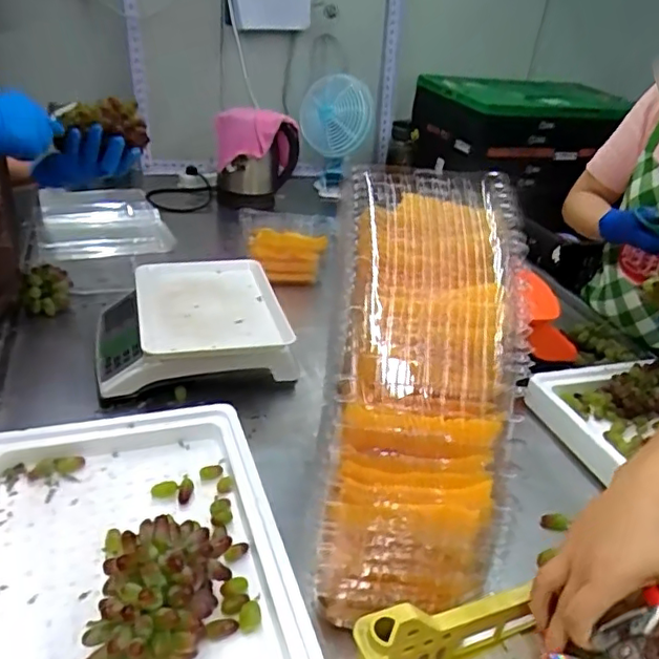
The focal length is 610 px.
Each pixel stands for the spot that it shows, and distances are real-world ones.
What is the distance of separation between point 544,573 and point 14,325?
0.91m

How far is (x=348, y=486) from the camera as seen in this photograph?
535 millimetres

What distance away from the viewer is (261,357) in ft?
2.87

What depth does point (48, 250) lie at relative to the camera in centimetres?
122.2

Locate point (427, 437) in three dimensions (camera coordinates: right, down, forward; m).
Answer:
(0.086, 0.095, 0.538)

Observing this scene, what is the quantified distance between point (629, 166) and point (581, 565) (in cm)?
87.3

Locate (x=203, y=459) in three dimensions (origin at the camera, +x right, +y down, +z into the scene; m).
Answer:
(-0.155, 0.159, 0.748)

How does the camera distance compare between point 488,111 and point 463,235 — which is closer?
point 463,235

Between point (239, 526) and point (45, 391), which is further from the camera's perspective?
point (45, 391)

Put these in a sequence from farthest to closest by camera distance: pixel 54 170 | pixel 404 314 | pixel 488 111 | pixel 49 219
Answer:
pixel 488 111 → pixel 49 219 → pixel 54 170 → pixel 404 314

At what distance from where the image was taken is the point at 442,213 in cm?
61.6

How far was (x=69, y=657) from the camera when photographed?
1.735 ft

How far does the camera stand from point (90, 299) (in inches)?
43.27

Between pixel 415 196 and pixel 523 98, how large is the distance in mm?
1169

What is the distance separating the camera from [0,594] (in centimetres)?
57.4

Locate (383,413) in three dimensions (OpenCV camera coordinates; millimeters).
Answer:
(48, 75, 542)

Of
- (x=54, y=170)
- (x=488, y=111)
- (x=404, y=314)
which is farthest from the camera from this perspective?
(x=488, y=111)

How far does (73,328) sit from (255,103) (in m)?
0.90

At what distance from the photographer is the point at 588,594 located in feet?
1.45

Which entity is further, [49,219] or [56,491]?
[49,219]

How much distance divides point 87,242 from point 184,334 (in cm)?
52.9

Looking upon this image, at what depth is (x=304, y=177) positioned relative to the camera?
168.2cm

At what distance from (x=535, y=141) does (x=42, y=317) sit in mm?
1257
